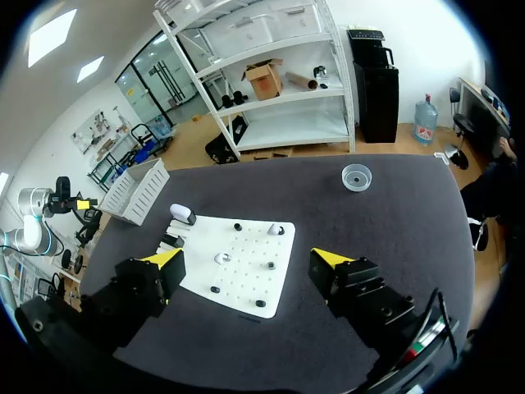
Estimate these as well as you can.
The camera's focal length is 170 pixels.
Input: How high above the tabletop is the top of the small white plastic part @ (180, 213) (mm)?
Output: approximately 58 millimetres
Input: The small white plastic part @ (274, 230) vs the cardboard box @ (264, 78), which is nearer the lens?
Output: the small white plastic part
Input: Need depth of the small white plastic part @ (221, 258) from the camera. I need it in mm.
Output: approximately 255 millimetres
